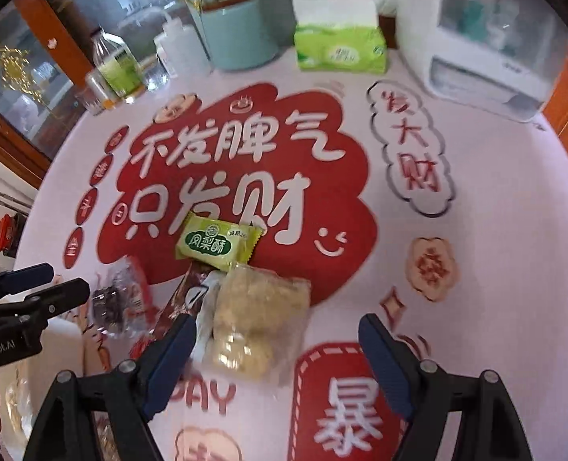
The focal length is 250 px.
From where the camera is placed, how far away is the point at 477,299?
0.507 ft

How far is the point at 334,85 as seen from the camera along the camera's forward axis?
28.2 centimetres

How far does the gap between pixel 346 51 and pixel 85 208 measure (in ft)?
1.408

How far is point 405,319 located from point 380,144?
17.1 centimetres

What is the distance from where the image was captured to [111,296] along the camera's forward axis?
190 mm

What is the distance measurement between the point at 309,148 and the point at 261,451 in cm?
28.2

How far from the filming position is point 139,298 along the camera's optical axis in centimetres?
20.1

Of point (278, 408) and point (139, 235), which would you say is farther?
point (139, 235)

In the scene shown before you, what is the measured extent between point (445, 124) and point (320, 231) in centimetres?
21.8

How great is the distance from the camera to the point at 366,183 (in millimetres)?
213

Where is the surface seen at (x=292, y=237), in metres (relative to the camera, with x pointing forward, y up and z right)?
(0.203, -0.006, 0.007)

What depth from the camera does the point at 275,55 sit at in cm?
34.1

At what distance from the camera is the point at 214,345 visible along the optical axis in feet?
0.501

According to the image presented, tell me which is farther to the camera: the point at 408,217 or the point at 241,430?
the point at 408,217

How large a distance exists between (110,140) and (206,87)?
19.3 cm

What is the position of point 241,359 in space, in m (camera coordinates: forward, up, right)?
(0.144, -0.085, -0.028)

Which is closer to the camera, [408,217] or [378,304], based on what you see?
[378,304]

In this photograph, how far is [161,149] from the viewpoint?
282 millimetres

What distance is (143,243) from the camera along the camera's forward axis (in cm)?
22.6

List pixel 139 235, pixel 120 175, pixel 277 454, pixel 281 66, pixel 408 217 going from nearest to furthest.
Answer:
pixel 277 454 < pixel 408 217 < pixel 139 235 < pixel 120 175 < pixel 281 66

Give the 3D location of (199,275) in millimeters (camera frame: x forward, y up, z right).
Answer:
(187, -36, -68)

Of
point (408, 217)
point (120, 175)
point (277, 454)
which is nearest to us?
point (277, 454)

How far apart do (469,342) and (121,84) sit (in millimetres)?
634
